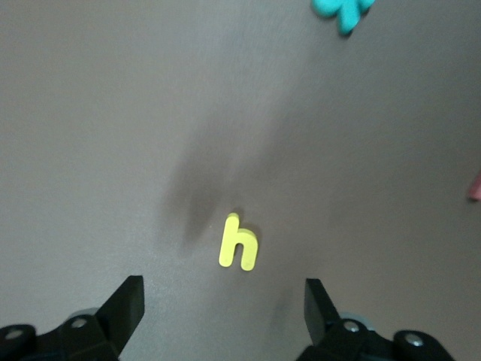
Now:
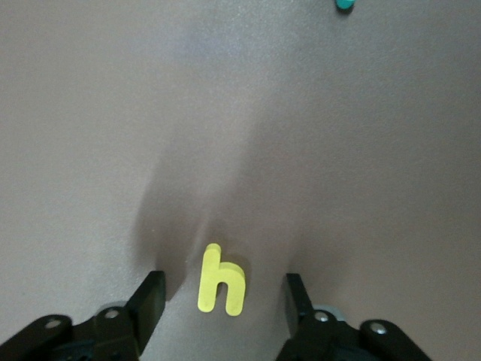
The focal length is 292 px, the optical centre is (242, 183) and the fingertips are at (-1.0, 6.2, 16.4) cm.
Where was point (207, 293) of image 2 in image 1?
[227, 251]
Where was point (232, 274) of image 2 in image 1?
[247, 237]
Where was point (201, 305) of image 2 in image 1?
[221, 261]
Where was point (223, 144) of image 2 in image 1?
[245, 134]
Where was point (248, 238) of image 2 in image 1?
[261, 210]
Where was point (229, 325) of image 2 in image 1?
[243, 278]
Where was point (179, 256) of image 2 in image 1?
[205, 221]
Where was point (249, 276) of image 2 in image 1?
[260, 240]
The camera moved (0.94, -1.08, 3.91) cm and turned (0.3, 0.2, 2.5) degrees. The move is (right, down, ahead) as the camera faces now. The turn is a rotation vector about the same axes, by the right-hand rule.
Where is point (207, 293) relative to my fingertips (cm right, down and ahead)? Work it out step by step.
Same point in image 1: (227, 251)
Lens distortion: small
Corrected for the turn = (227, 251) rotated by (-0.3, -0.2, -2.5) degrees = (229, 253)
Parallax in y = 253 - 293 = -40 px
Pixels from centre = 253 - 183 = 70 px
Depth = (focal length · move down - pixels from centre · move ahead) / parallax = (292 · (-1.08) - 70 · 3.91) / (-40) = (-315.36 - 273.7) / (-40) = -589.06 / (-40) = 14.7 cm
Right of the camera = (x - centre x) · depth / focal length = (207 - 242) · 14.7 / 292 = -1.8 cm
Down from the camera = (y - centre y) · depth / focal length = (293 - 183) · 14.7 / 292 = 5.5 cm
Offset = (right, down, depth) - fingertips = (-1.8, 5.5, 14.7) - (-1.0, 6.2, 16.4) = (-0.8, -0.7, -1.7) cm
If I closed now, would that point be between the fingertips? yes
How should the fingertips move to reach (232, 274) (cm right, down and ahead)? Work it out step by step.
Same point in image 1: (247, 237)
Lens distortion: small
Corrected for the turn = (247, 237) rotated by (-0.3, -0.2, -2.5) degrees = (248, 238)
Parallax in y = 238 - 274 = -36 px
Pixels from centre = 238 - 183 = 55 px
Depth = (focal length · move down - pixels from centre · move ahead) / parallax = (292 · (-1.08) - 55 · 3.91) / (-36) = (-315.36 - 215.05) / (-36) = -530.41 / (-36) = 14.7 cm
Right of the camera = (x - centre x) · depth / focal length = (232 - 242) · 14.7 / 292 = -0.5 cm
Down from the camera = (y - centre y) · depth / focal length = (274 - 183) · 14.7 / 292 = 4.6 cm
Offset = (right, down, depth) - fingertips = (-0.5, 4.6, 14.7) - (-1.0, 6.2, 16.4) = (0.5, -1.6, -1.7) cm
If I closed now, would that point be between the fingertips? maybe
